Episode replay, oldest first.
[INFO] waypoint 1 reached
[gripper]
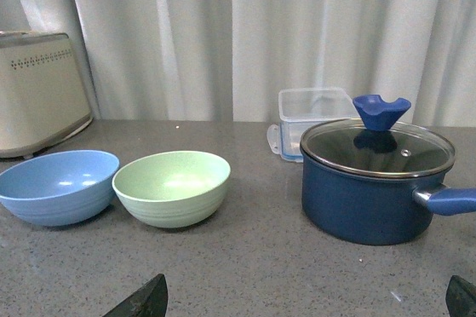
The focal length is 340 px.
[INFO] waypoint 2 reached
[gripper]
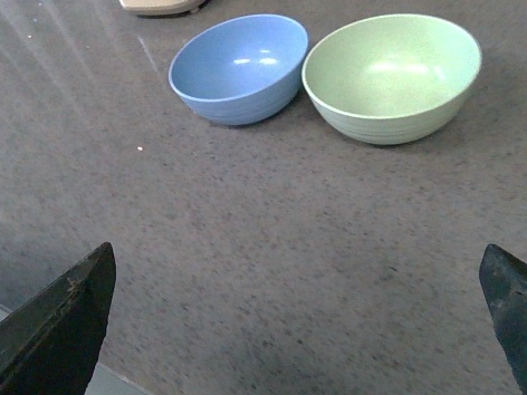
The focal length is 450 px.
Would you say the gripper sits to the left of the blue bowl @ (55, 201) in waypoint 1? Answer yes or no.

No

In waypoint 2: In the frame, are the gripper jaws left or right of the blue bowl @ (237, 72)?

Right

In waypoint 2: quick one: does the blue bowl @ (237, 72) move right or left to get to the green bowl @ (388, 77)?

Right

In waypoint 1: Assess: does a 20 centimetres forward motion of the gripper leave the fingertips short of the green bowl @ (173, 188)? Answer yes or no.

Yes

